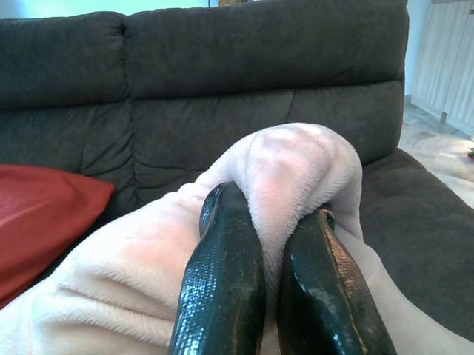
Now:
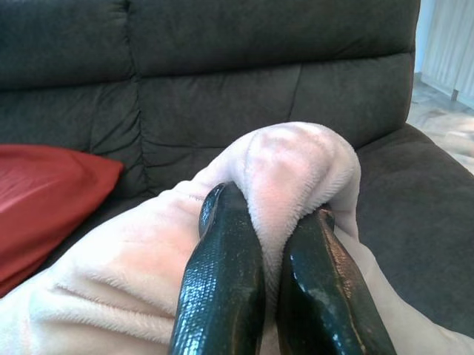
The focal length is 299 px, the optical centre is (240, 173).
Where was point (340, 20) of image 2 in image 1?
[332, 48]
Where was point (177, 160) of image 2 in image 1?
[169, 182]
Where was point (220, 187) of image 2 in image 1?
on the gripper
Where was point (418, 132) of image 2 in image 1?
[409, 157]
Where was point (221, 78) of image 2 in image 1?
[215, 102]
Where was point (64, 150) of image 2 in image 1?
[55, 171]
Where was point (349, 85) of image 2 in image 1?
[341, 110]
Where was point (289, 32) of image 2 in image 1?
[282, 58]
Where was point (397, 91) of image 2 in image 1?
[388, 117]
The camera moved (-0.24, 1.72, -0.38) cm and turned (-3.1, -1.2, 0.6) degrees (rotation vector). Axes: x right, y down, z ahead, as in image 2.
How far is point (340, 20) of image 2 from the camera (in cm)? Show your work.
In image 1: (332, 48)
Lens distortion: small
Without the rotation = (332, 48) rotated by (3.1, 1.2, -0.6) degrees = (340, 27)
Parallax in y = 27 - 20 = 7 px, too small to triangulate
Depth ~ 67.0 cm
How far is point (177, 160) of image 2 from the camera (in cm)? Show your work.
In image 1: (169, 182)
Lens distortion: small
Without the rotation = (169, 182) rotated by (3.1, 1.2, -0.6) degrees = (176, 167)
Parallax in y = 167 - 160 = 7 px, too small to triangulate
Depth ~ 80.0 cm
